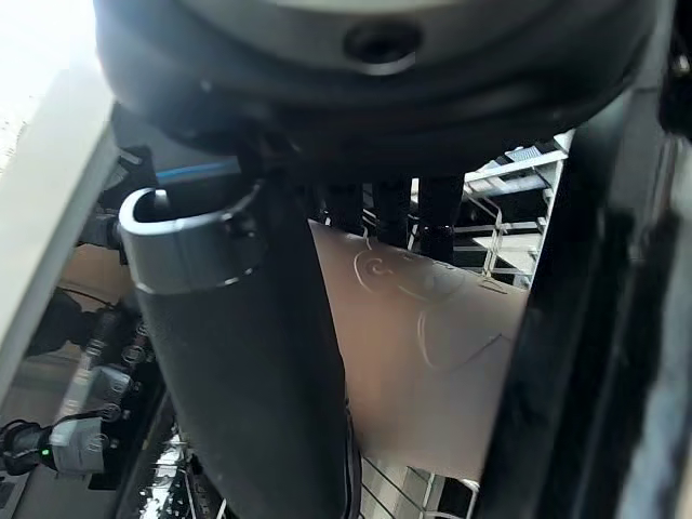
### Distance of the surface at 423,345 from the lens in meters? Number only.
0.093

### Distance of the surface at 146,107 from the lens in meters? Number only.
0.051

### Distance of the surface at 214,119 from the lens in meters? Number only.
0.052

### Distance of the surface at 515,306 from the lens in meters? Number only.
0.092

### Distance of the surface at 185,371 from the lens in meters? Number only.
0.066

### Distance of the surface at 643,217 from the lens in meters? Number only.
0.063

